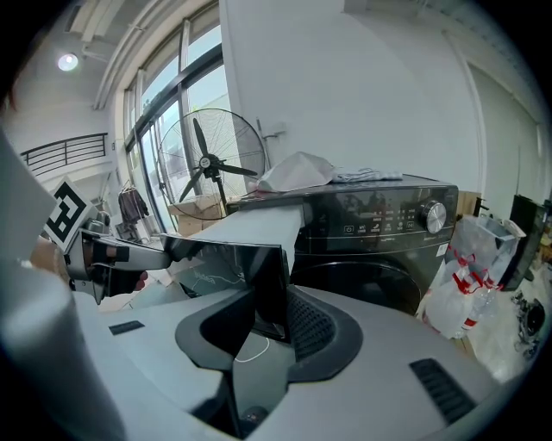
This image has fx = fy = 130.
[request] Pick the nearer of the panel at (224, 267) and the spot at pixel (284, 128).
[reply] panel at (224, 267)
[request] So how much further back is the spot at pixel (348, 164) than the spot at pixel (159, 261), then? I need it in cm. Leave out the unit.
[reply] 65.1
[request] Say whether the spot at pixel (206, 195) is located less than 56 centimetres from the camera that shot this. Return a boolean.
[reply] false
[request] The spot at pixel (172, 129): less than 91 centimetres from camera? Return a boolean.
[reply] false
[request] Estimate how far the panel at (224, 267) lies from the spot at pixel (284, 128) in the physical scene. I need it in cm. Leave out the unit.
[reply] 101.1
